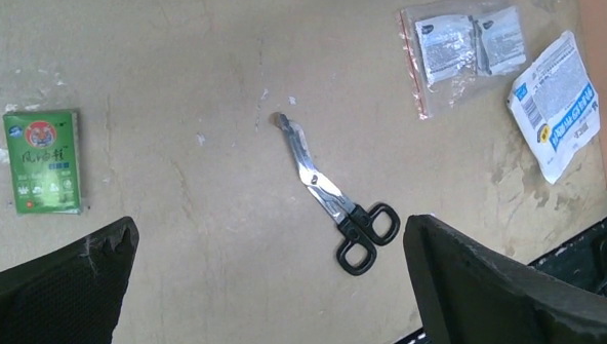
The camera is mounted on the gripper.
Depth of the surface at (291, 218) from the viewer? Roughly is fine.
roughly 333 millimetres

How far from the camera would you say the surface at (540, 179) is? Roughly is fine.
roughly 437 millimetres

Looking at this photo, is the surface at (12, 77) farther from the camera than the surface at (534, 48)?
nope

how about the surface at (287, 114), is it farther than 400 millimetres from the camera
nope

Tell me the distance from the viewpoint to the surface at (177, 212). Roughly is fine.
roughly 299 millimetres

Along the viewing direction, how far away is the surface at (187, 3)? Roughly is fine.
roughly 279 millimetres

